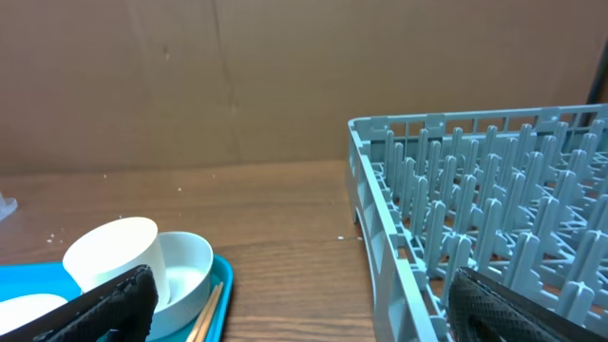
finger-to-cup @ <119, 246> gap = 24.0 cm
